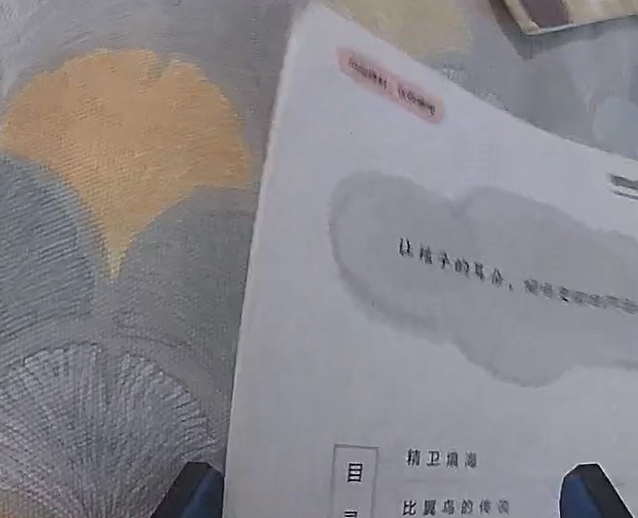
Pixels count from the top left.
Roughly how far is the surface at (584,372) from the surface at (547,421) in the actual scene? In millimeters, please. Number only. 26
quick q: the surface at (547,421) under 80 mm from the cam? no
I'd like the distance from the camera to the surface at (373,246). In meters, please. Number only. 0.15
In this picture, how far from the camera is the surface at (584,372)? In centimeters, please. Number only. 18
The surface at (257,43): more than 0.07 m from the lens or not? yes
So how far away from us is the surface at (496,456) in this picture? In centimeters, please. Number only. 15
